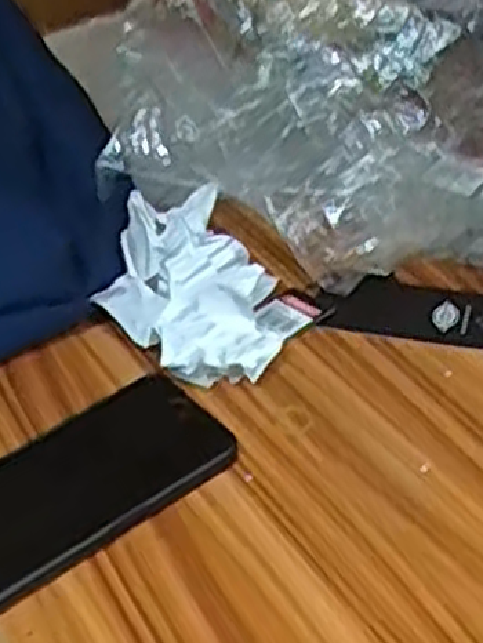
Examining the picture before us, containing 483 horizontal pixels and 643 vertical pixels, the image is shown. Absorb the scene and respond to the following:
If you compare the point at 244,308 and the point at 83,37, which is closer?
the point at 244,308

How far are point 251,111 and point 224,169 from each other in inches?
1.46

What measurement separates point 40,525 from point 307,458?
0.455ft

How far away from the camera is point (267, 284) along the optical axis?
2.014ft

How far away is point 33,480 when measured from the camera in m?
0.495

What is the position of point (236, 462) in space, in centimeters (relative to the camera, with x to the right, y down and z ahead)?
(-0.2, 7.3, 50.6)

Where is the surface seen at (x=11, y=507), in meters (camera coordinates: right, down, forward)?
(-0.113, 0.092, 0.483)

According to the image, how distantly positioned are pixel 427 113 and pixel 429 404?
0.507 ft

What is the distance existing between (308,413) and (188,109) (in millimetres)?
191

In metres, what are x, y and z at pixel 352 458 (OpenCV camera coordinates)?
(0.057, 0.071, 0.510)

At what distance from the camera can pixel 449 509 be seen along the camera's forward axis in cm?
47.7

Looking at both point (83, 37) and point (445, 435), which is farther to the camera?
point (83, 37)

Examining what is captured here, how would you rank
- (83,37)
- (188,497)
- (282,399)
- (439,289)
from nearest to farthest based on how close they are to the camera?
(188,497) < (282,399) < (439,289) < (83,37)

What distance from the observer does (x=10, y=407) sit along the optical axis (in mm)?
559

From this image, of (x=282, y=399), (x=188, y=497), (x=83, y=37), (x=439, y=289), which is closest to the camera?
(x=188, y=497)

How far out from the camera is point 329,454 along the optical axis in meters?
0.512

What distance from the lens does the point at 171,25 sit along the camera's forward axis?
58.4cm

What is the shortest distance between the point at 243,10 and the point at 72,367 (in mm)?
227

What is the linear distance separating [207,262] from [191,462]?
0.466ft

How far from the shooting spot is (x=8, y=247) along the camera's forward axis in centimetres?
57.9

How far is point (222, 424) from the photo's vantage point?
0.521m

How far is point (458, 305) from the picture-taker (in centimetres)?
59.1

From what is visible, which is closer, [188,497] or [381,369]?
[188,497]
